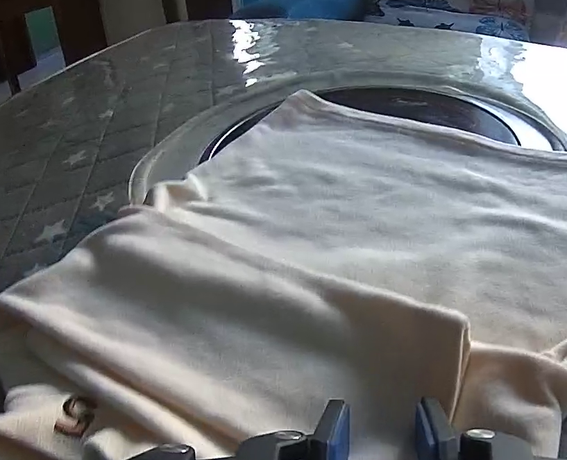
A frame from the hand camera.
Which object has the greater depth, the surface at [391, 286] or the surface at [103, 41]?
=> The surface at [103, 41]
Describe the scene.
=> A cream garment lies partly folded on a table with a grey, star-patterned quilted cover. A dark round shape is partly hidden beneath it, and the tips of a gripper show at the bottom edge. Light reflects off the shiny table surface in the background.
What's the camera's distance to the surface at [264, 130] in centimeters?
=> ~40.2 centimeters
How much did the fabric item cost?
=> The photo can't tell.
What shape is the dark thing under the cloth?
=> Round.
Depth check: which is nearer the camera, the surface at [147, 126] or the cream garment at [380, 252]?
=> The cream garment at [380, 252]
